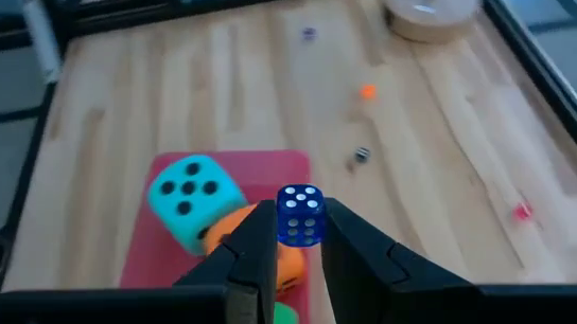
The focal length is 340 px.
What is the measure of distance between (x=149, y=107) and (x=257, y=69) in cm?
17.9

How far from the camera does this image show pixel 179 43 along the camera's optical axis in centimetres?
59.7

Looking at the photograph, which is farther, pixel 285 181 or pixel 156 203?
pixel 285 181

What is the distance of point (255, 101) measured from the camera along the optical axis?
0.52 meters

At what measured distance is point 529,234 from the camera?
0.39m

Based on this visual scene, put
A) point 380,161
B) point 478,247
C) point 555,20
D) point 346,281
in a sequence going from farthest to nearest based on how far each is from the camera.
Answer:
1. point 555,20
2. point 380,161
3. point 478,247
4. point 346,281

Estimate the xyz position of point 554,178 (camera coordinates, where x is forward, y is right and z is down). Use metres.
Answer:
(0.419, 0.312, 0.019)

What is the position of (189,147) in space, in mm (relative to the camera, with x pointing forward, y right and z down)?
(483, -140, -20)

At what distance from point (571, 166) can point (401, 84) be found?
22.6 centimetres

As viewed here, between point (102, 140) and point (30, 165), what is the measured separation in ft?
0.36

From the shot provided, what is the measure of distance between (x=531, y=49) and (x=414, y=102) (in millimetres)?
188

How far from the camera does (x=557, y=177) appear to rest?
0.42 meters

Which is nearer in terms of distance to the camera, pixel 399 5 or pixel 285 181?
pixel 285 181

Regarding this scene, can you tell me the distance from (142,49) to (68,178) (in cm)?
26.2

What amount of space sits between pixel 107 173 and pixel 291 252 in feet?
1.00

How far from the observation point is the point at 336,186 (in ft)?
1.43

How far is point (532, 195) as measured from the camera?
41.2 centimetres

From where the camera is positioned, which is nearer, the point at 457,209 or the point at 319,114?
the point at 457,209

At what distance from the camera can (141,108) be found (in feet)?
1.73

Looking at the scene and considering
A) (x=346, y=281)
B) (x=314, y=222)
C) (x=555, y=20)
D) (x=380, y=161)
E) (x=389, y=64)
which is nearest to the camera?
(x=346, y=281)

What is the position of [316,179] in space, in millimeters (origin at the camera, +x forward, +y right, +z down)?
(443, 35, 22)

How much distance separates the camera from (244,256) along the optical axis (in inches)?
2.70

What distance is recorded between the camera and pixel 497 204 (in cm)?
40.9
